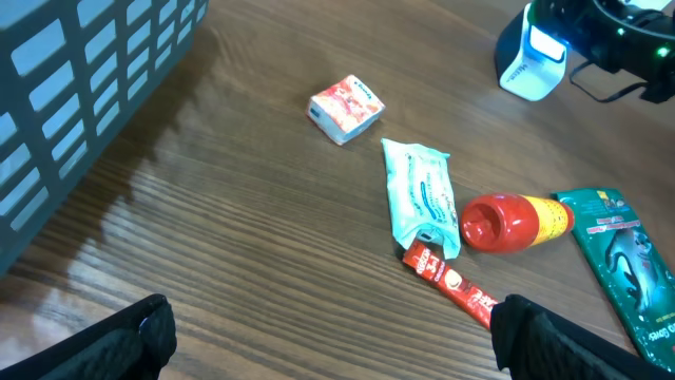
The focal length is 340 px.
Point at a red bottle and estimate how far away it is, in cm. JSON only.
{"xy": [512, 222], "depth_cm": 32.0}
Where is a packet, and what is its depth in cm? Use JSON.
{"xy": [418, 178], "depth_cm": 33.6}
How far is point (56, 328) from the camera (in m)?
0.209
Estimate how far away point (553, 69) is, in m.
0.516
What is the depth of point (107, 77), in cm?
21.2
